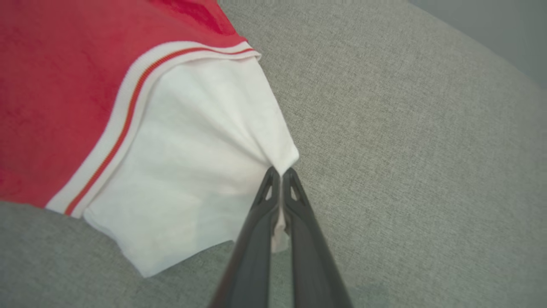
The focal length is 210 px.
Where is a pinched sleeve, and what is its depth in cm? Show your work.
Location: (192, 170)
Endpoints: (124, 255), (263, 73)
Apparent size = sqrt((263 - 124)^2 + (255 - 73)^2) = 229 px
Actual size: about 13.4 cm
Depth = focal length * actual size / apparent size = 210 * 13.4 / 229 = 12.3 cm
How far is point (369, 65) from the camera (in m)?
0.166
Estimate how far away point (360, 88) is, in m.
0.159
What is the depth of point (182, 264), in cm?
11.8
